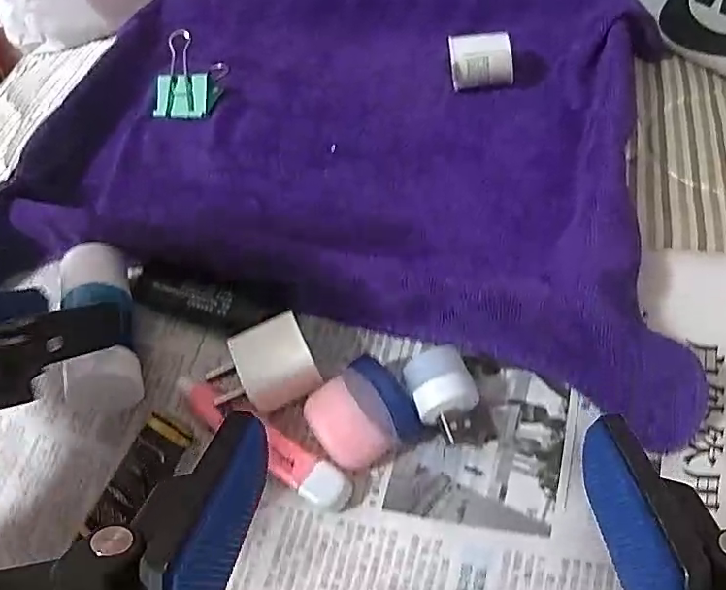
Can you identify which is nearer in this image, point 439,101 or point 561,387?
point 561,387

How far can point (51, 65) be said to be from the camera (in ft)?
1.515

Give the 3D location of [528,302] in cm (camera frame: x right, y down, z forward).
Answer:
(5.5, 0.3, 19.4)

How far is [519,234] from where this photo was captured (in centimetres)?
24.7

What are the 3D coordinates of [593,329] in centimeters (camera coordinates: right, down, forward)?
(7.5, 1.2, 18.4)

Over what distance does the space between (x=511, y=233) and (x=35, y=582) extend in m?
0.220

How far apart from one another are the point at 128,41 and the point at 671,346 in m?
0.388

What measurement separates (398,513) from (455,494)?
0.84 inches

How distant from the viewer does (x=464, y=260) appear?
0.808 feet

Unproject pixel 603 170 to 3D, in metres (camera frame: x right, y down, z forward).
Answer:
(0.094, -0.049, 0.219)

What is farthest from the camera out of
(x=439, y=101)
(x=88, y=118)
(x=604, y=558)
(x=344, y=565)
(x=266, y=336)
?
(x=88, y=118)

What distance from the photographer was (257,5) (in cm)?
36.6

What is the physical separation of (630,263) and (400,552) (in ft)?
0.429

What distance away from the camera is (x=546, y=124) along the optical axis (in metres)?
0.279

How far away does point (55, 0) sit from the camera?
402 mm

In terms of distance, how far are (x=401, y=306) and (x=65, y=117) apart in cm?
26.5

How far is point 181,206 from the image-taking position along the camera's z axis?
0.996ft

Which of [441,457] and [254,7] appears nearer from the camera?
[441,457]

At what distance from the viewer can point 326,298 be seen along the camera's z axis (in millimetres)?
239

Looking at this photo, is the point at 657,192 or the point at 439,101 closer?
the point at 657,192

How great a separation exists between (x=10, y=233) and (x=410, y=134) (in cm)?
23.2

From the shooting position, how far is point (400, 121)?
302 mm

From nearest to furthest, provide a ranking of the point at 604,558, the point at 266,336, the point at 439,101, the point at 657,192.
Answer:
the point at 604,558
the point at 266,336
the point at 657,192
the point at 439,101
